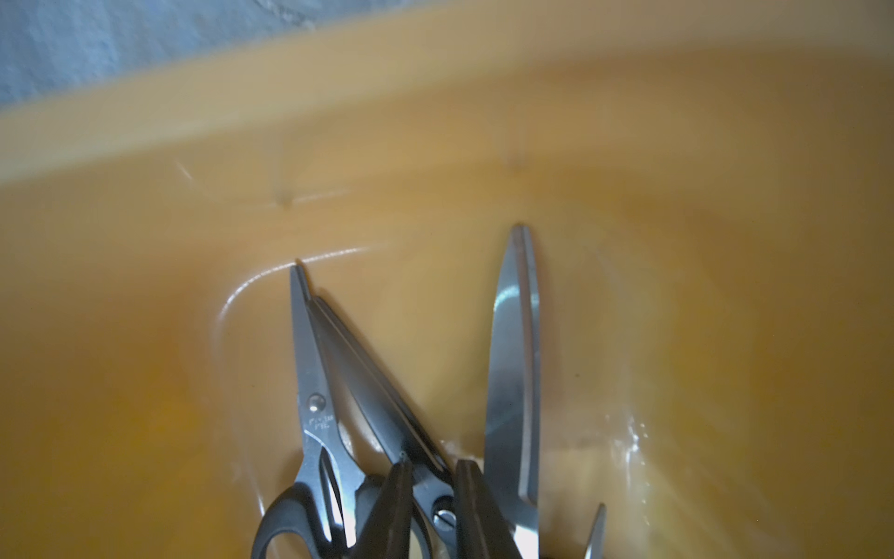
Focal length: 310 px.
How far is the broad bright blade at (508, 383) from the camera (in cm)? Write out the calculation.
Physical size ≈ 1.4 cm
Endpoints: (488, 383), (540, 384)
Apparent size = √((540 - 488)² + (384 - 383)²) = 52 px
Depth = focal length · physical size / apparent size = 310 · 1.4 / 52 = 8.3 cm
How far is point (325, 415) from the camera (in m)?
0.099
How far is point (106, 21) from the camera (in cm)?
9.2
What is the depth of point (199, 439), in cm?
10.2
